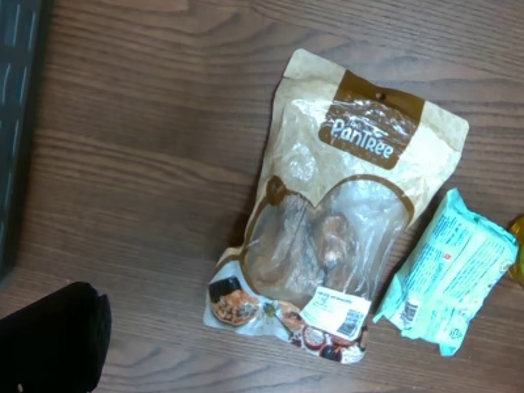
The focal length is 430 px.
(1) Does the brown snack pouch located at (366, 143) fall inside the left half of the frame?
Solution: No
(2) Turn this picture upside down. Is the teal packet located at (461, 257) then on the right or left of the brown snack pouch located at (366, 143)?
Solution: Left
